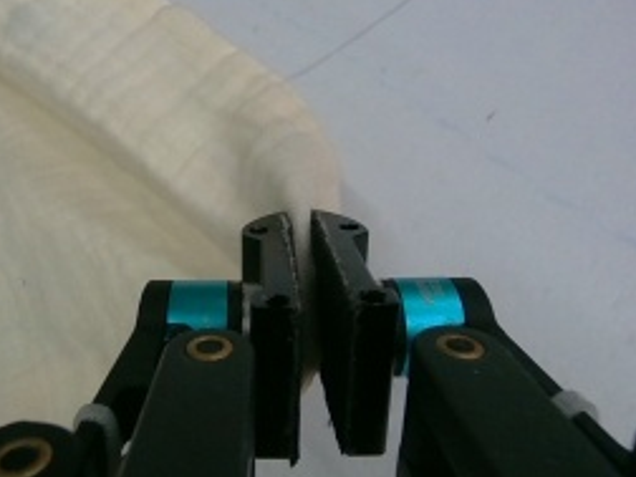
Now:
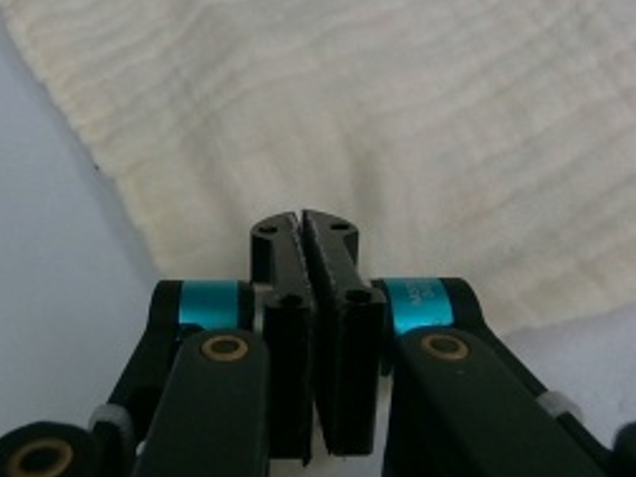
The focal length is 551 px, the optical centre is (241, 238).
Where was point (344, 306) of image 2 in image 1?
on the gripper
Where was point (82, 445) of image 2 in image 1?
on the gripper
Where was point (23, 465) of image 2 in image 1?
on the gripper
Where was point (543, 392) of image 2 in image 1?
on the gripper
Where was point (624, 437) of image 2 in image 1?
on the gripper
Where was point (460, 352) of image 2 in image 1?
on the gripper
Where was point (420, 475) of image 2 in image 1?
on the gripper
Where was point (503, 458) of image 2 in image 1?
on the gripper
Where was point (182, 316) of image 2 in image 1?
on the gripper
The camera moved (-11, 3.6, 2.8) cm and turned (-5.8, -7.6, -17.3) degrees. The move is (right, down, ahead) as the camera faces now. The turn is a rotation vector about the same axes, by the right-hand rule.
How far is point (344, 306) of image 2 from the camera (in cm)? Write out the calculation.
Match in image 1: it moves with the camera, so can't triangulate
Estimated depth: about 7.4 cm
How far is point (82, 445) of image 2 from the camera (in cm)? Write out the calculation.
Match in image 1: it moves with the camera, so can't triangulate
Estimated depth: about 5.6 cm
